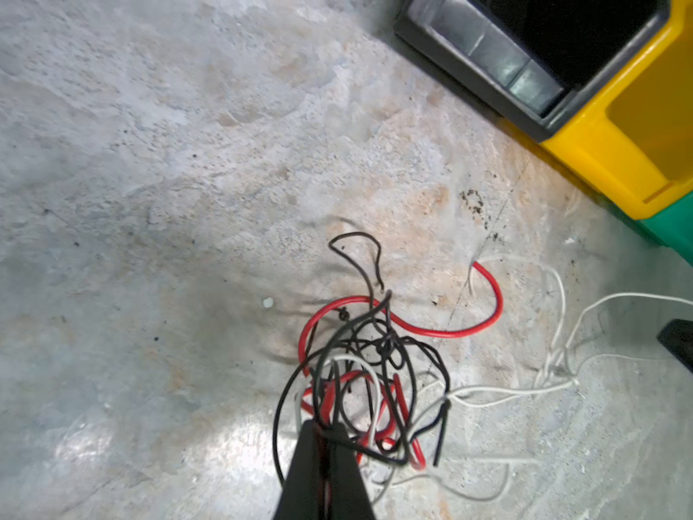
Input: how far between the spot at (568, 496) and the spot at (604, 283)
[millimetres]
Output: 163 mm.
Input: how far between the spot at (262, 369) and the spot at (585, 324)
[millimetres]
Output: 265 mm.
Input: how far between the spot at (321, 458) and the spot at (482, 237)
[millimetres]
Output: 177 mm.
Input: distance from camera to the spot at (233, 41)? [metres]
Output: 0.141 m.
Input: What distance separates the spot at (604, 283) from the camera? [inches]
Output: 10.8 in.
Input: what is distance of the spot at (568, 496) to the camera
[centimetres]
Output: 23.6 cm.
